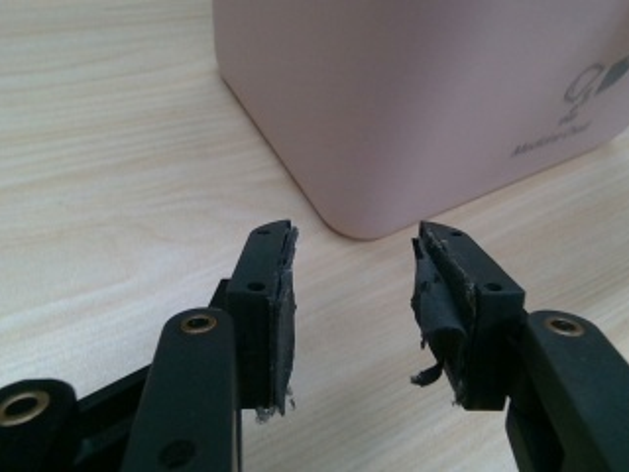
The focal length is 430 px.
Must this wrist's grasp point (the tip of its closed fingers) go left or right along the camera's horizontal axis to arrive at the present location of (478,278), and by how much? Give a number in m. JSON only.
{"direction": "right", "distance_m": 0.019}

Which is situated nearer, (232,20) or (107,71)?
(232,20)

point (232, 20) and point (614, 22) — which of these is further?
point (232, 20)

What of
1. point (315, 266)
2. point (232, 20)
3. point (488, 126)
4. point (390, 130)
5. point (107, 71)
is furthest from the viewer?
point (107, 71)

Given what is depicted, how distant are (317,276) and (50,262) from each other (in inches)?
3.87

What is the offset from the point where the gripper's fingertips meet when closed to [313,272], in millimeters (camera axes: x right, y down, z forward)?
(-12, 7, 56)

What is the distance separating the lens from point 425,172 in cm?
15.2

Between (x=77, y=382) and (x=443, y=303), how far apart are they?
0.376 ft

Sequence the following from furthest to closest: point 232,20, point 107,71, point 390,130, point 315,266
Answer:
point 107,71 → point 232,20 → point 315,266 → point 390,130

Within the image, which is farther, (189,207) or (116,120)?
(116,120)

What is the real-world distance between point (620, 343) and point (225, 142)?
0.633ft

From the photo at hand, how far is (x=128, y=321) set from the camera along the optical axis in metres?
0.15

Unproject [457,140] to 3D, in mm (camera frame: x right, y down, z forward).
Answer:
(47, -31, 140)

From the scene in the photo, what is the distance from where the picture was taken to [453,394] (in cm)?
14.8

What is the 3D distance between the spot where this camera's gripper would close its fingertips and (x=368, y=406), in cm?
5.7

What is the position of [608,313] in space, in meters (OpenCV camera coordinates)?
(0.126, 0.033, 0.179)

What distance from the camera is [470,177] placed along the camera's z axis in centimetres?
18.2

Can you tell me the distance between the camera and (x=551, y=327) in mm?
69

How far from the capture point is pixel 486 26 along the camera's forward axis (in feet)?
0.29

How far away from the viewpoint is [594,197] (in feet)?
0.74

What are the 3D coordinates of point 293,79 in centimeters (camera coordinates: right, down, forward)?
(-0.8, -6.0, 16.3)

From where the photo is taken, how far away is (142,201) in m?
0.18

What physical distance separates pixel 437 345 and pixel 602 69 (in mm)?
147

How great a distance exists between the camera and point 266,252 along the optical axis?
0.09 metres

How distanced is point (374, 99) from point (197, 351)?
0.255 feet

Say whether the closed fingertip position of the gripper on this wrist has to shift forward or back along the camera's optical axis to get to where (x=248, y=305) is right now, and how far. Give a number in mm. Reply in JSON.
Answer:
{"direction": "back", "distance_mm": 37}

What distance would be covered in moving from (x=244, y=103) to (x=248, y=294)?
0.16 metres
